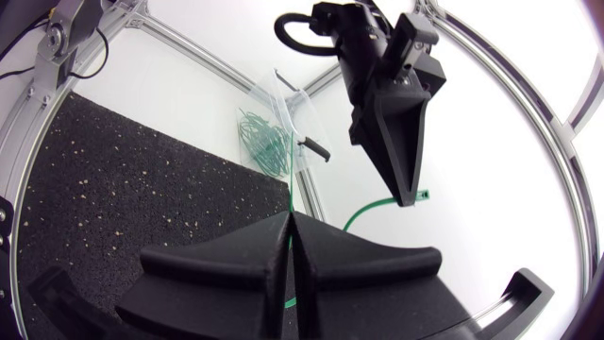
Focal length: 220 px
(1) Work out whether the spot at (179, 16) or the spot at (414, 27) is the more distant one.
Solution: spot at (179, 16)
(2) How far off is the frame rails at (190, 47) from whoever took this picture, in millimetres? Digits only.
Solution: 540
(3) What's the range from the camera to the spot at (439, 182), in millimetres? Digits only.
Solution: 476
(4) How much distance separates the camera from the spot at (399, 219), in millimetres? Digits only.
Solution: 516
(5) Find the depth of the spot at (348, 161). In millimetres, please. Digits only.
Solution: 671
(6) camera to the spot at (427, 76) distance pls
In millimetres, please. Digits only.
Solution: 159
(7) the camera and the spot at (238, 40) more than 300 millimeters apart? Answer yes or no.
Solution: yes
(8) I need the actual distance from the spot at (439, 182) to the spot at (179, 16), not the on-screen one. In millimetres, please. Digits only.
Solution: 879
